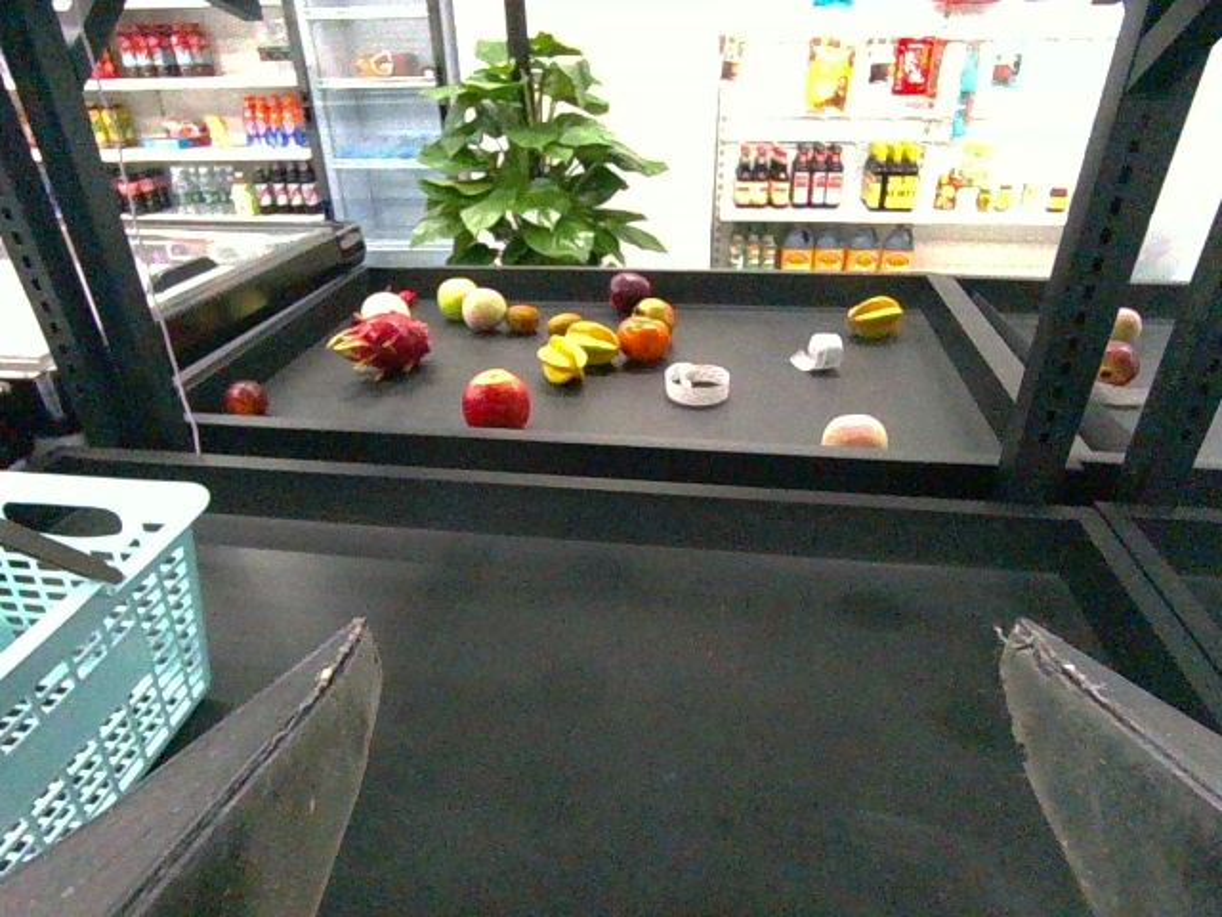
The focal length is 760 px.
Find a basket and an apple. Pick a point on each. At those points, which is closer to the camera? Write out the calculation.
Basket: at (104, 663), depth ≈ 49.2 cm
Apple: at (493, 396), depth ≈ 104.7 cm
Compare the depths: 49.2 < 104.7
Answer: basket
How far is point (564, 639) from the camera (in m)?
0.713
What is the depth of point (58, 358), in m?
0.863
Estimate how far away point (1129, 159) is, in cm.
59.9
